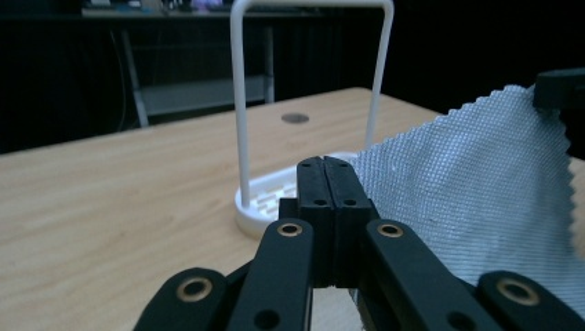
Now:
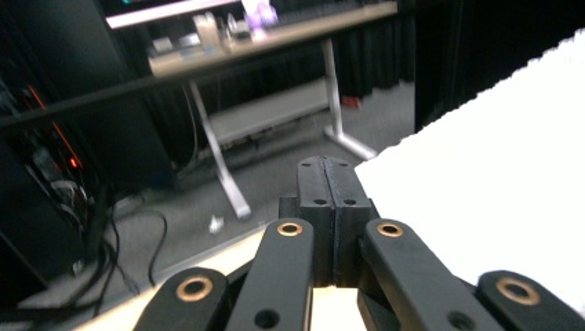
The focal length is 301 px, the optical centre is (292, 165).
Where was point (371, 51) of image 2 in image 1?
[311, 63]
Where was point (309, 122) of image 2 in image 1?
hidden
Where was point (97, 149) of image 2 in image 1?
[3, 100]
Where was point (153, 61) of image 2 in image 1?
[86, 11]
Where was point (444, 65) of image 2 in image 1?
[363, 74]
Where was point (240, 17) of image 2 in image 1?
out of view
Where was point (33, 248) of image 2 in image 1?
out of view
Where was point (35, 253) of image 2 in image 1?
out of view
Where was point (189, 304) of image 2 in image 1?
on the gripper
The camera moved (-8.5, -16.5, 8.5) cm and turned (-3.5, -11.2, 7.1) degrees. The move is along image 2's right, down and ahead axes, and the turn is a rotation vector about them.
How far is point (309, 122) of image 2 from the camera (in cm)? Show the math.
Same point in image 1: hidden, so can't triangulate
Depth by eye ≈ 213.7 cm
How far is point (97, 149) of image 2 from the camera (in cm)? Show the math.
Same point in image 1: (3, 100)
Lens distortion: small
Without the rotation = (3, 100) rotated by (3.5, 11.2, -7.1) degrees = (91, 120)
Shift in y = 120 - 149 = -29 px
Pixels from centre = 120 - 165 = -45 px
Depth = (focal length × move down - pixels from centre × move ahead) / shift = (301 × (-16.5) - (-45) × 8.5) / (-29) = (-4966.5 - (-382.5)) / (-29) = -4584 / (-29) = 158.1 cm
